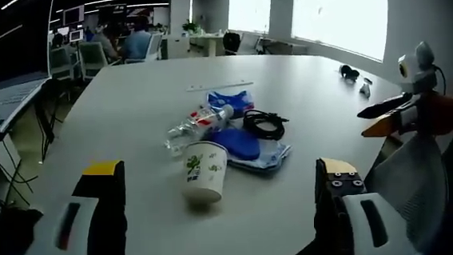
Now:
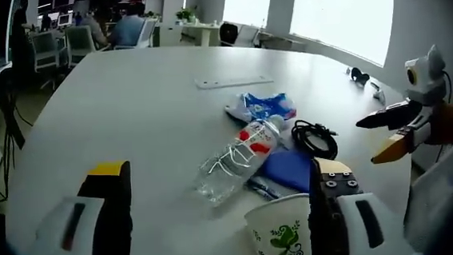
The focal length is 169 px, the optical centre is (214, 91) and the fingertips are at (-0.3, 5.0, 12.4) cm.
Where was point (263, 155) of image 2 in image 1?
[204, 126]
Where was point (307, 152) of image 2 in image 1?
[256, 132]
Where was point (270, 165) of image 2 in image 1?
[217, 136]
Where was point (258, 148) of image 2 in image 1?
[202, 122]
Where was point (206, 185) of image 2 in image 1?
[173, 144]
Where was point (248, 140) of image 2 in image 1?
[195, 116]
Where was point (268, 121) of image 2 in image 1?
[221, 108]
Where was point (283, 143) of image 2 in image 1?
[233, 124]
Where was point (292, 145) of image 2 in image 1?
[241, 126]
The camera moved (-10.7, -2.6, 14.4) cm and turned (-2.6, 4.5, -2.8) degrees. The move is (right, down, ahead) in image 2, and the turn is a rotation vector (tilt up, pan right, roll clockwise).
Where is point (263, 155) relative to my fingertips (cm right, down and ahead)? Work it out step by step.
Same point in image 1: (204, 126)
Lens distortion: small
Without the rotation = (204, 126) rotated by (2.6, -4.5, 2.8) degrees = (189, 117)
Disparity in x = 189 - 263 = -74 px
Pixels from centre = 189 - 214 = -25 px
Depth = (focal length · move right - pixels from centre · move ahead) / disparity = (169 · (-10.7) - (-25) · 14.4) / (-74) = (-1808.3 - (-360)) / (-74) = -1448.3 / (-74) = 19.6 cm
Right of the camera ≈ 6.1 cm
Down from the camera ≈ 8.1 cm
Offset = (right, down, depth) - fingertips = (6.1, 8.1, 19.6) - (-0.3, 5.0, 12.4) = (6.4, 3.1, 7.2) cm
Between the fingers? no
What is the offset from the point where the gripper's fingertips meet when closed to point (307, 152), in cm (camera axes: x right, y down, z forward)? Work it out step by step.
Same point in image 1: (256, 132)
Lens distortion: too large to triangulate
Depth by eye ≈ 24.4 cm
Right of the camera ≈ 15.9 cm
Down from the camera ≈ 10.4 cm
Offset = (right, down, depth) - fingertips = (15.9, 10.4, 24.4) - (-0.3, 5.0, 12.4) = (16.2, 5.4, 12.0) cm
Between the fingers? no
